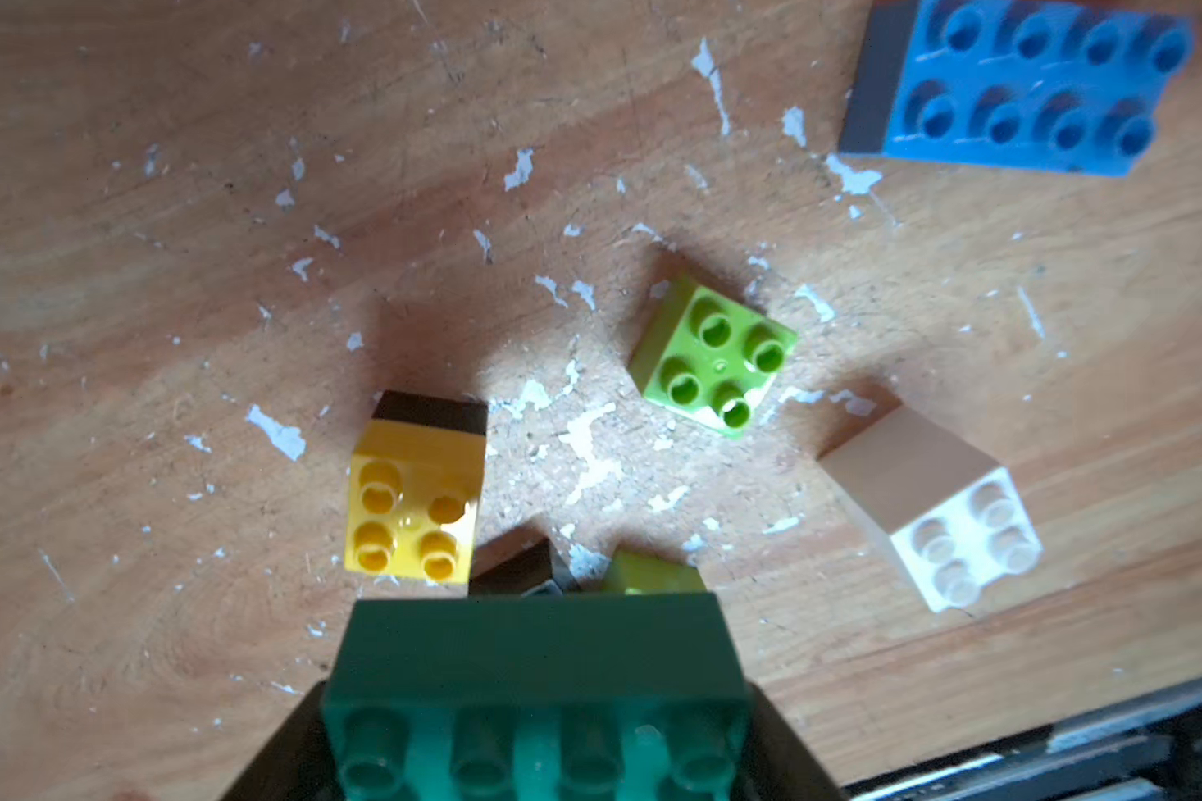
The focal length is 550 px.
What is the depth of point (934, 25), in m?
0.123
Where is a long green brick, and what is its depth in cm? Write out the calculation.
Position in the image: (507, 711)
Endpoints: (326, 726), (747, 720)
Apparent span = sqrt((747 - 326)^2 + (726 - 720)^2) = 421 px
True span ≈ 6.0 cm
Distance = focal length * true span / apparent span = 550 * 6.0 / 421 = 7.8 cm
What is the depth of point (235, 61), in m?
0.133
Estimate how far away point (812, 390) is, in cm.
17.3
